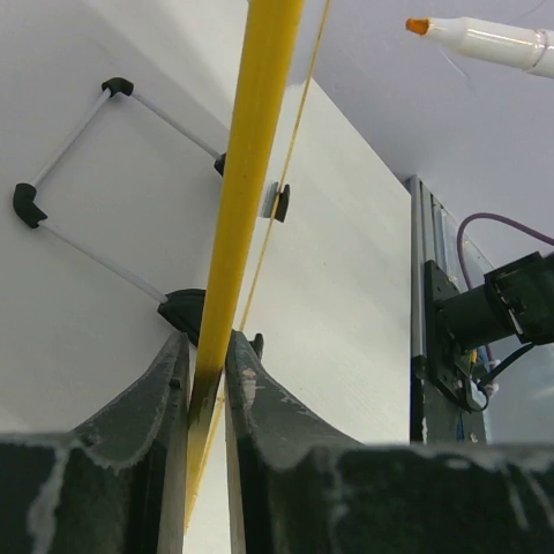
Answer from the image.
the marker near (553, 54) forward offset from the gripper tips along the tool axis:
36 millimeters.
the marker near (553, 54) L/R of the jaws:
Right.
